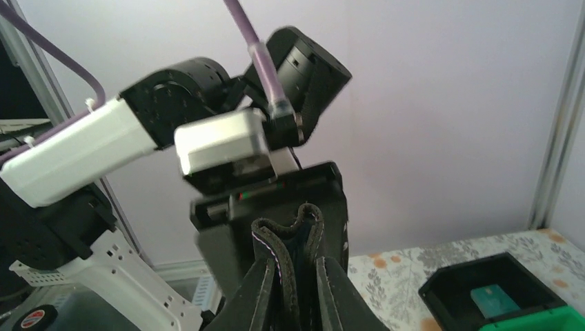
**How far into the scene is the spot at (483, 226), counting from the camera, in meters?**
Roughly 0.744m from the viewpoint.

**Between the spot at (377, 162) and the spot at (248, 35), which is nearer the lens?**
The spot at (248, 35), I think.

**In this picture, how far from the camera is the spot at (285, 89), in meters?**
0.221m or so.

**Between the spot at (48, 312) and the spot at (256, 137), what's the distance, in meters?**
About 0.854m, straight-line.

